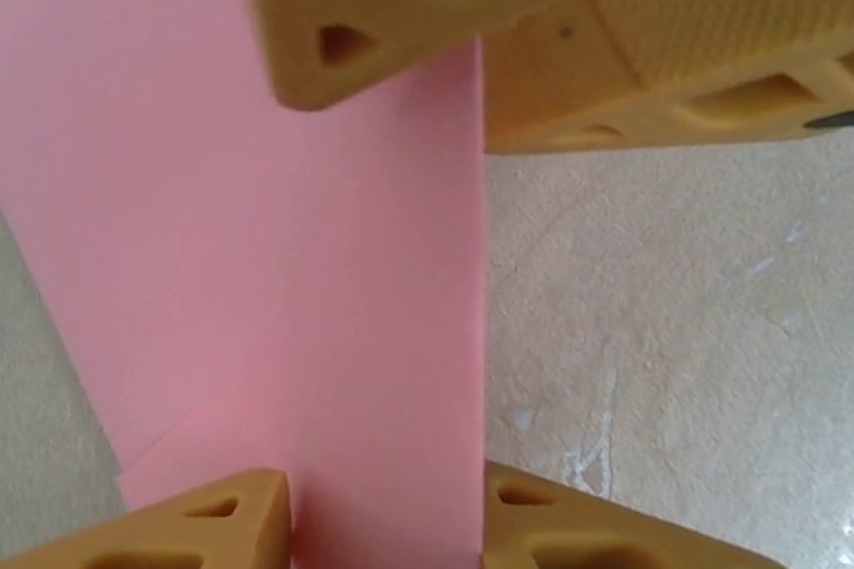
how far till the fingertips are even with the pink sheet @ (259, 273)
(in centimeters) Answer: 1.9 centimeters.
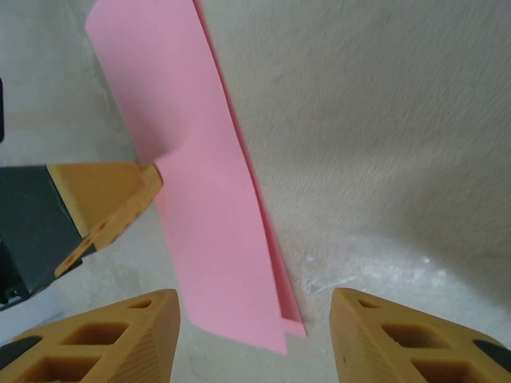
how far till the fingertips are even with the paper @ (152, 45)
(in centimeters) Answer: 11.0 centimeters.
